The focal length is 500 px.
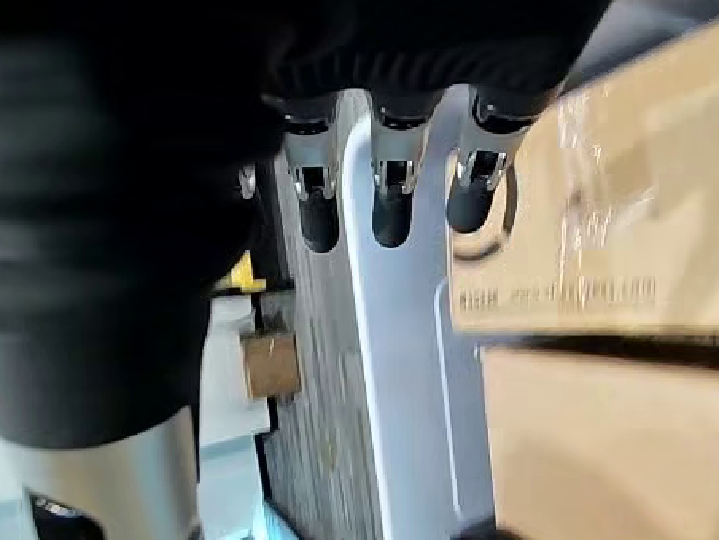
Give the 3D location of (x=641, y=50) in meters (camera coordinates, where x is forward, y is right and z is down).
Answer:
(0.276, 0.146, -0.112)

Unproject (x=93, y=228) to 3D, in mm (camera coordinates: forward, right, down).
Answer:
(57, -30, -5)

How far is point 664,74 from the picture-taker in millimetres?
252

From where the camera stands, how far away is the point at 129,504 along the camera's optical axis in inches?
2.90

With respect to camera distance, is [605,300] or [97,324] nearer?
[97,324]

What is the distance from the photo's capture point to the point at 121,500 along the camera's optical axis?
7.3 cm

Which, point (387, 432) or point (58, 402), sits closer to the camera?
point (58, 402)

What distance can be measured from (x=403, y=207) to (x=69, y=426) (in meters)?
0.123

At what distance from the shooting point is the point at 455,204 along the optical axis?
0.168 metres

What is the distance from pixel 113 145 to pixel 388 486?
402 mm

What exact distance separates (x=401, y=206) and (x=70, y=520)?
0.126m

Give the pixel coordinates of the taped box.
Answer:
(697, 191)

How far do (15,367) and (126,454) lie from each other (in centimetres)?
1.9

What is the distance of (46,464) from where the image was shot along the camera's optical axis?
0.070 meters

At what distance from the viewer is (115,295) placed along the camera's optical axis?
6.1 centimetres

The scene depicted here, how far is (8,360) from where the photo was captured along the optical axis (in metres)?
0.063

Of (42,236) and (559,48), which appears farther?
(559,48)

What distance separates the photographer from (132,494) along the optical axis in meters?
0.073
